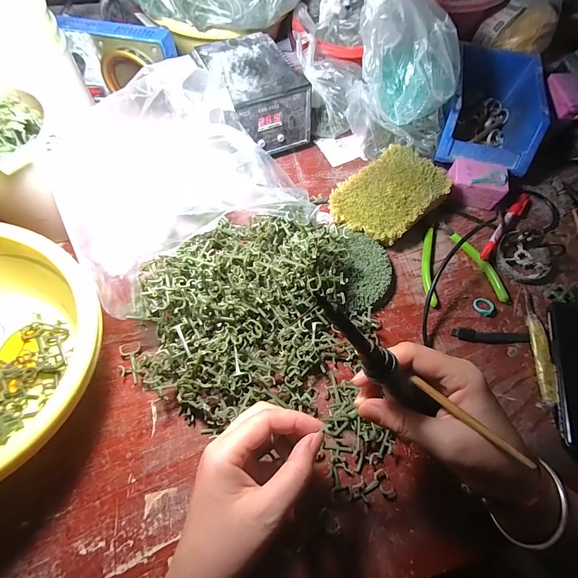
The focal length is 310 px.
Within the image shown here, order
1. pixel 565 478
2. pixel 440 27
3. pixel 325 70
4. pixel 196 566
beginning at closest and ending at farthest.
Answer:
pixel 196 566 < pixel 565 478 < pixel 440 27 < pixel 325 70

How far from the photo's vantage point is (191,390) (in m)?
0.296

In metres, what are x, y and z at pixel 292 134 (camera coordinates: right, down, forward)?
(0.005, -0.208, 0.424)

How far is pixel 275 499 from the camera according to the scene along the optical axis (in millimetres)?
195

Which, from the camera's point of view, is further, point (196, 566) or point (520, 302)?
point (520, 302)

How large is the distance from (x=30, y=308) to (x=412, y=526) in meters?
0.434

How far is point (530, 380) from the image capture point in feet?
1.087

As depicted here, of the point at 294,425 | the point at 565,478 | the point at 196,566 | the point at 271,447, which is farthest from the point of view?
the point at 565,478

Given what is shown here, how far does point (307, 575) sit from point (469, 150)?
0.511m

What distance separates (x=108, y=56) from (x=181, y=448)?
0.469 metres

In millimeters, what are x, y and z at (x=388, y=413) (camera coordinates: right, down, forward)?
(71, 88, 215)

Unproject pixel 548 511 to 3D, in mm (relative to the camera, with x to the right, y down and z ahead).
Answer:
(181, 155, 208)

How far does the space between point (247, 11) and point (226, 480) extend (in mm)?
525

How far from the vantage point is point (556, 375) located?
0.324 m

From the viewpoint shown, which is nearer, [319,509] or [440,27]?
[319,509]

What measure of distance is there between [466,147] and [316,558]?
49.7 centimetres

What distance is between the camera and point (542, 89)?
0.407 m

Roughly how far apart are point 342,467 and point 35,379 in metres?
0.307

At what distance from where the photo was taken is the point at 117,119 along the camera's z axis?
33.1 centimetres

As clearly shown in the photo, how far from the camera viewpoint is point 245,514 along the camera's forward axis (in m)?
0.189

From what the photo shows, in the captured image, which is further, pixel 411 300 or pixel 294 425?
pixel 411 300

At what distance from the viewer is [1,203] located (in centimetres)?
31.0

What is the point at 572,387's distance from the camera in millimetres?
356
